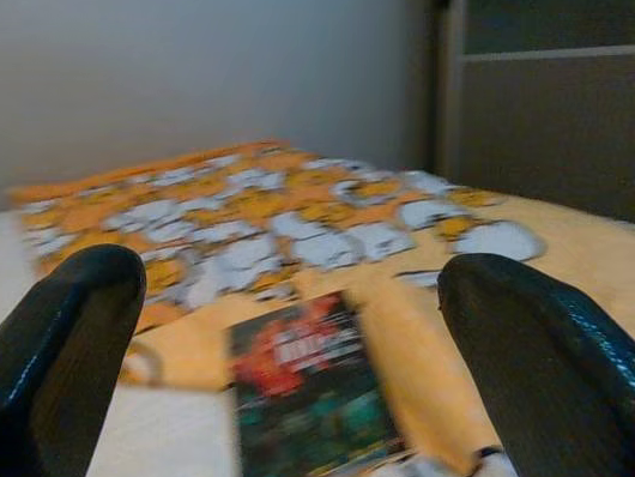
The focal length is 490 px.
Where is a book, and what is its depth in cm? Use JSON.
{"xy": [314, 418], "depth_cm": 41.0}
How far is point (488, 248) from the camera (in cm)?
67.6
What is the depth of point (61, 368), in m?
0.066
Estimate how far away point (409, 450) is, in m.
0.361
